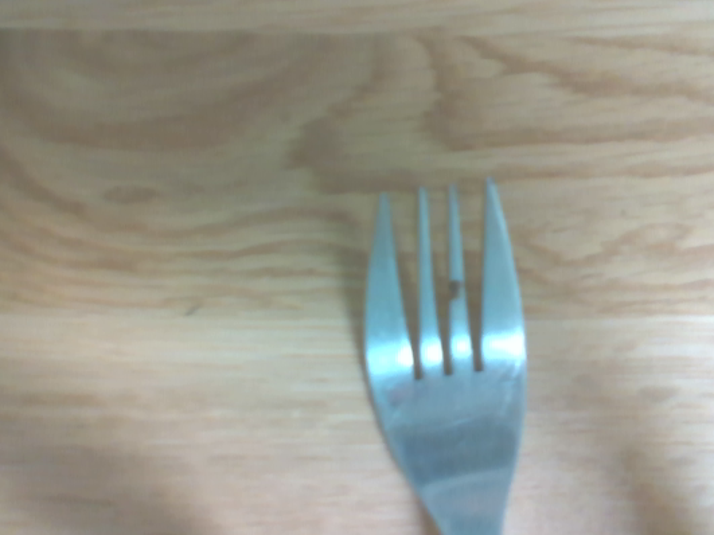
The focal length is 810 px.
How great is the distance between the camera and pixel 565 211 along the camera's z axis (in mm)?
149

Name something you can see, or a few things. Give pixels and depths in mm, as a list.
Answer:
- fork [448,377]: 147 mm

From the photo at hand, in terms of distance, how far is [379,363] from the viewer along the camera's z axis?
14.7cm

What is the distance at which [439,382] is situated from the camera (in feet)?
0.48

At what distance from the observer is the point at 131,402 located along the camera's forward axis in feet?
0.49

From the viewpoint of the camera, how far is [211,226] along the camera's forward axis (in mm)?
148

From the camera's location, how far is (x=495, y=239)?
149mm

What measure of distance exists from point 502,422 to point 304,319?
0.04m

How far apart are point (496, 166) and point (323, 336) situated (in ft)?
0.14

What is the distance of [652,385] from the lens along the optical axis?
15.0 cm

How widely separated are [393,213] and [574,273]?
0.04 metres

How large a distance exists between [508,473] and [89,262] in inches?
3.32

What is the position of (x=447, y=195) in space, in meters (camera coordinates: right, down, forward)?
(0.016, -0.013, 0.149)

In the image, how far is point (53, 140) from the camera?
147mm

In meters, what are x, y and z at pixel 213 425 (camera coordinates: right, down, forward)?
(-0.026, 0.029, 0.149)
